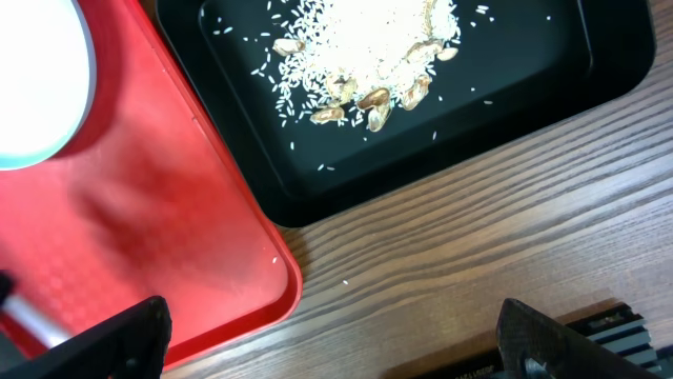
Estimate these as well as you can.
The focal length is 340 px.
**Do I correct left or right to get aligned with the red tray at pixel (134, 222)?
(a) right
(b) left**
b

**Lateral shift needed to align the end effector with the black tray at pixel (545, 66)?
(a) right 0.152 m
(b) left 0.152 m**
a

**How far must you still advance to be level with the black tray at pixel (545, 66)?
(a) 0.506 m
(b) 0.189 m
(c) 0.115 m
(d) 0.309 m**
b

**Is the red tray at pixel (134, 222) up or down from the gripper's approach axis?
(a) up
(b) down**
b

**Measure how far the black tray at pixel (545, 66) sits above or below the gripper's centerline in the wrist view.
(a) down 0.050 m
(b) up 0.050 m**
b

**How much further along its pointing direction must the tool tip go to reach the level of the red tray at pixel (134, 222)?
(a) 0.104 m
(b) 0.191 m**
b

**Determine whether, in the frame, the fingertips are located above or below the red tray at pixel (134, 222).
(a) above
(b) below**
b

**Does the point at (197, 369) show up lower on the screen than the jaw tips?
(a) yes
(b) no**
a

